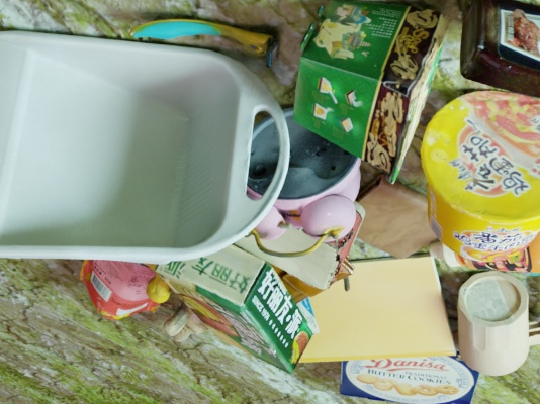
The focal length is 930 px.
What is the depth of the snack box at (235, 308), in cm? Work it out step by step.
Edge pixels: (157, 265), (301, 356)
True size across the view ≈ 19.3 cm
Apparent size = √((301 − 157)² + (356 − 265)²) = 170 px
Depth = focal length × true size ÷ apparent size = 930 × 19.3 ÷ 170 = 105.6 cm
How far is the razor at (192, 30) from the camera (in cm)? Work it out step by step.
Edge pixels: (132, 28), (274, 58)
True size across the view ≈ 12.8 cm
Apparent size = √((274 − 132)² + (58 − 28)²) = 145 px
Depth = focal length × true size ÷ apparent size = 930 × 12.8 ÷ 145 = 82.1 cm
